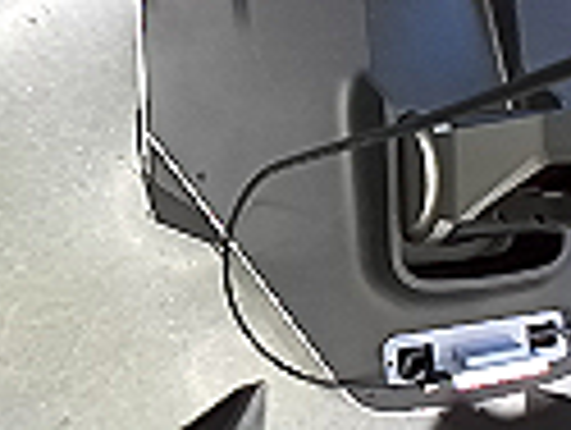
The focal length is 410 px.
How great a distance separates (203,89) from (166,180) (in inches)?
3.74

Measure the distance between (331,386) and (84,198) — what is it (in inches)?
19.02

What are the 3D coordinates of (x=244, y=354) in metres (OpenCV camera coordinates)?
(-0.068, 0.238, 0.718)

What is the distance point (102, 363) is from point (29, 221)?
25.1 centimetres

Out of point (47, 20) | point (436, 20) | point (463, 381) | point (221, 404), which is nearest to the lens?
point (221, 404)

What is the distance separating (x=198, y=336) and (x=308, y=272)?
0.362m

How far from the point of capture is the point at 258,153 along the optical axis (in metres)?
0.411

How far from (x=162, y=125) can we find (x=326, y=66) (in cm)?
17.3

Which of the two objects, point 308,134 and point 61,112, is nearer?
point 308,134

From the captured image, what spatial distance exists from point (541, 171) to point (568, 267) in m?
0.267

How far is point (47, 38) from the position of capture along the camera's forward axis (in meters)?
0.648

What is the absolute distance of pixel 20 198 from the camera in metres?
0.671

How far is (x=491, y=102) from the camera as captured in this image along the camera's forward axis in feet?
0.565

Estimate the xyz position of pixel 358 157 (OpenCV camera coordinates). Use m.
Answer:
(0.074, -0.058, 0.414)

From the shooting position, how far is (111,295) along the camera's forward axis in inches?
27.21

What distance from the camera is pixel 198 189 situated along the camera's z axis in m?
0.403

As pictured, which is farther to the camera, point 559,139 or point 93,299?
point 93,299

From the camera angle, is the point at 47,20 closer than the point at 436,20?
No

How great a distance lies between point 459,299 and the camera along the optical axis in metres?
0.436

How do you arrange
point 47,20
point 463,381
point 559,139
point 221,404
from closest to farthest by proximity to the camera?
point 221,404
point 559,139
point 463,381
point 47,20

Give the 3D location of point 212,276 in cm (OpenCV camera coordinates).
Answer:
(-11.9, 10.3, 70.4)

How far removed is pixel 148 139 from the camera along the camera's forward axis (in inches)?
15.06

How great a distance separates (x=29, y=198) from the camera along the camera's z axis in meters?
0.675
